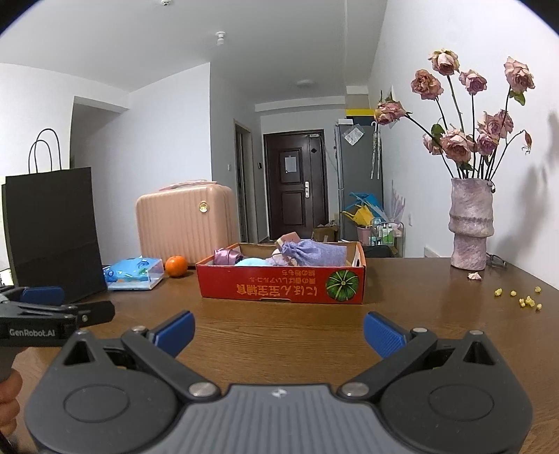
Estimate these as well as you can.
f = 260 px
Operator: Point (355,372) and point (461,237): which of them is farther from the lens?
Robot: Point (461,237).
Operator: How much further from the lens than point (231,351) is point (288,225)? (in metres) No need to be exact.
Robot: Something like 4.7 metres.
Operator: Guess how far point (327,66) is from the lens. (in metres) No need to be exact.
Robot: Point (327,66) sits about 2.8 metres away.
